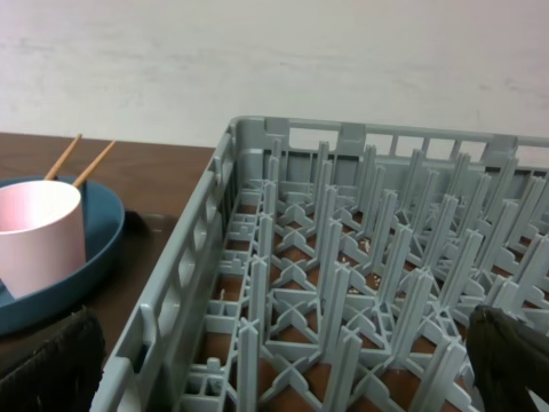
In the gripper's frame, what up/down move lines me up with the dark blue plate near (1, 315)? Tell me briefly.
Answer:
You'd move 10.0 cm down.
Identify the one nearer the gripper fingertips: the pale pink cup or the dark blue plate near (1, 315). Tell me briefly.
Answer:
The dark blue plate, it's closer.
